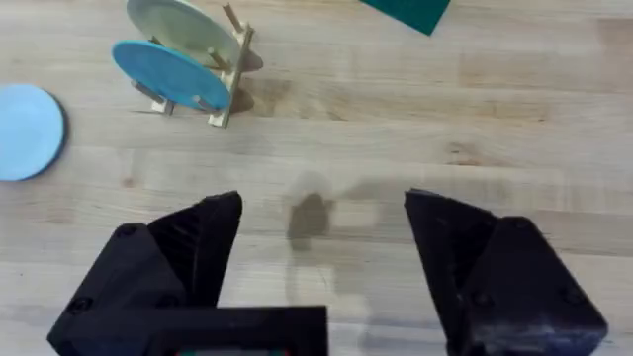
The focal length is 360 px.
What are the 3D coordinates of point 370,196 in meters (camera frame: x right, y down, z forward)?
(0.056, 0.026, 0.407)

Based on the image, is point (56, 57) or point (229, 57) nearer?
point (229, 57)

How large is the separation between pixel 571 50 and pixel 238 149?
1.318ft

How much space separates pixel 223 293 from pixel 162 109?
218 mm

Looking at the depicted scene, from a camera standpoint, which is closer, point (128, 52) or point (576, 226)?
point (128, 52)

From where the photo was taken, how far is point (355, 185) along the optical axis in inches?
16.10

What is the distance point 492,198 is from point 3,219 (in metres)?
0.559

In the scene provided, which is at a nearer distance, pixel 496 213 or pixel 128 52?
pixel 128 52

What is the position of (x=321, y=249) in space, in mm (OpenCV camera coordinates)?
(1, 86, 402)

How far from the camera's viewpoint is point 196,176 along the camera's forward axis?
16.40 inches

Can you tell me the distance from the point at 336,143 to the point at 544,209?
0.790 ft

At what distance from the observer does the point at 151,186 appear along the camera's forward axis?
0.417 meters

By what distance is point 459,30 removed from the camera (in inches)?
16.76

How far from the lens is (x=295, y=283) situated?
399mm

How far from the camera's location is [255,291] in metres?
0.400

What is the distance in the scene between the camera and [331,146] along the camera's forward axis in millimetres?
415

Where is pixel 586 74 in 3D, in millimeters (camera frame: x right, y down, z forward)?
(305, -113, 415)

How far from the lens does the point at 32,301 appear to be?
1.335 ft

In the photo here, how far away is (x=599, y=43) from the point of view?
1.373ft

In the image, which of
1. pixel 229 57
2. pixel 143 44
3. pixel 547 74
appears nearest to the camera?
pixel 143 44

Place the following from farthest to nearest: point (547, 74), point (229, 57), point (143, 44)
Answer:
1. point (547, 74)
2. point (229, 57)
3. point (143, 44)

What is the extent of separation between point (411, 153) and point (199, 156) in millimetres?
244

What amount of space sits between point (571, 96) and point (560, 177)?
0.095 meters
